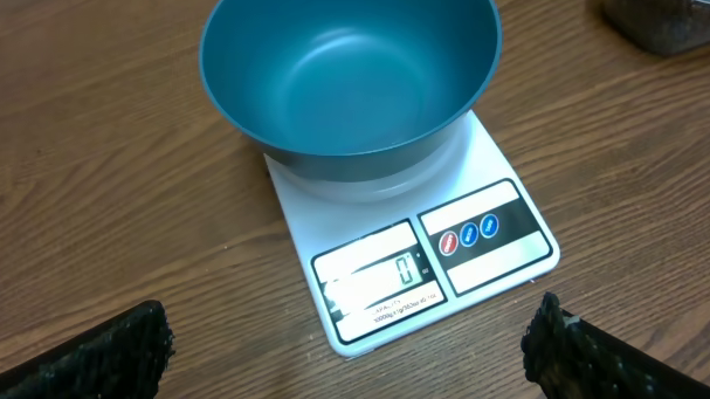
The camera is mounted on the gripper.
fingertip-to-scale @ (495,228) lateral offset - Right by 3.5 inches.
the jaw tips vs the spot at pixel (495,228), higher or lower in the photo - Lower.
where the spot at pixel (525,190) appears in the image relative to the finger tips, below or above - Above.
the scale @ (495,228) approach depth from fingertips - 5.2 inches.
